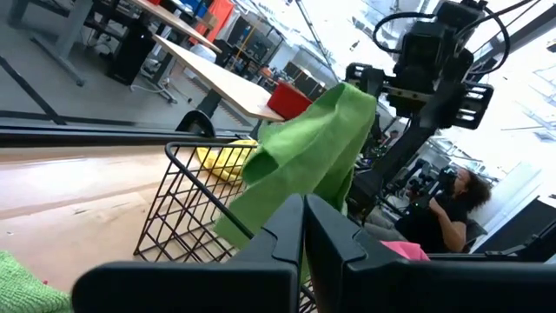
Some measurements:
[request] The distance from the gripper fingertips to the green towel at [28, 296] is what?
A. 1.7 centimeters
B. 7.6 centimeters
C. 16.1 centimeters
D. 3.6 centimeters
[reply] C
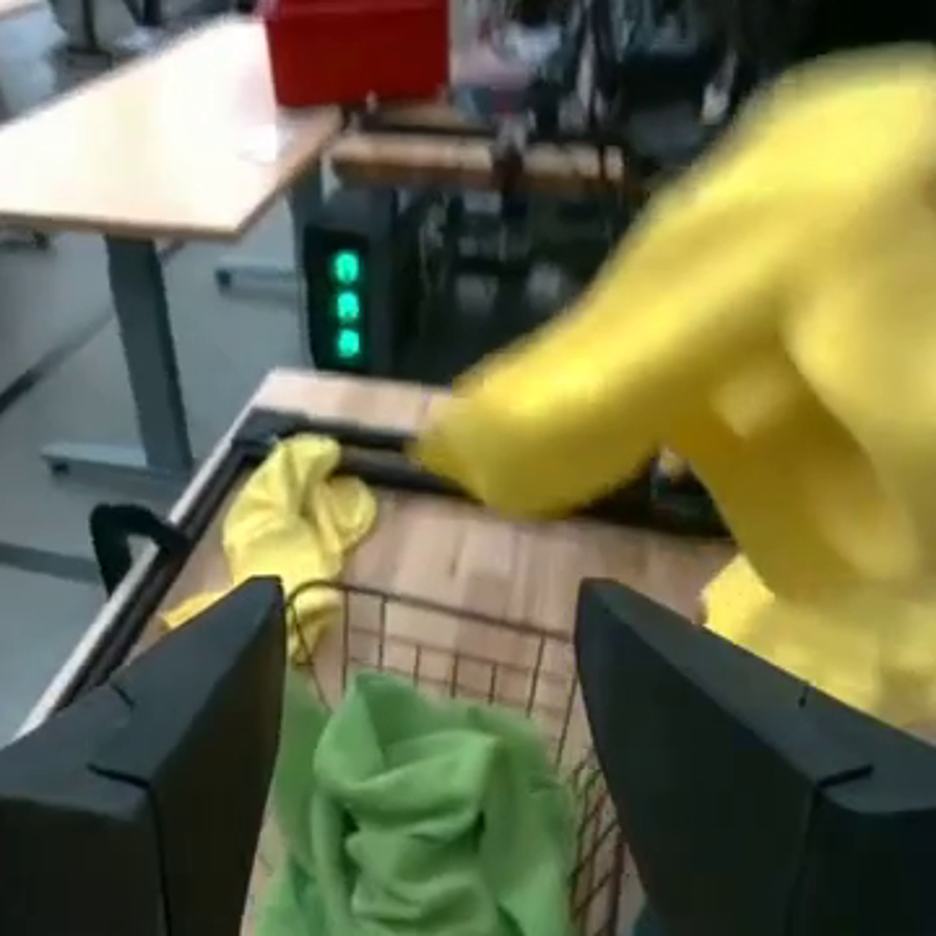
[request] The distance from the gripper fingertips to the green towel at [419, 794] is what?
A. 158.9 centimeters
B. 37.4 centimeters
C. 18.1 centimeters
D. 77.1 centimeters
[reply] B
